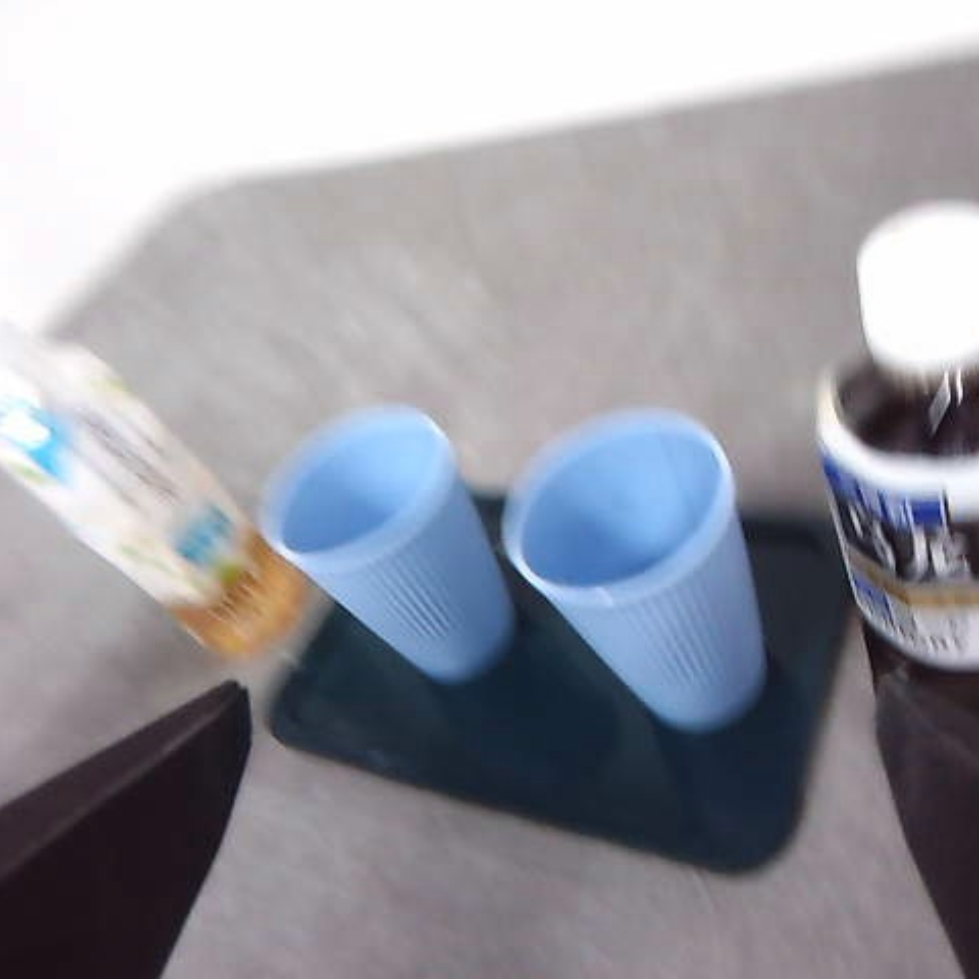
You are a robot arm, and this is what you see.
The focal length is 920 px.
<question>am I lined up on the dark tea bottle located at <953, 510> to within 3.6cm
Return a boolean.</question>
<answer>false</answer>
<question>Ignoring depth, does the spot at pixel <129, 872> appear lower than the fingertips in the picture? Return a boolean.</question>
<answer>true</answer>
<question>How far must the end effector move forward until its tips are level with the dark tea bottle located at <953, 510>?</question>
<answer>roughly 8.6cm</answer>
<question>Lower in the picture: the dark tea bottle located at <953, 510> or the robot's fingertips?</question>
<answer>the robot's fingertips</answer>
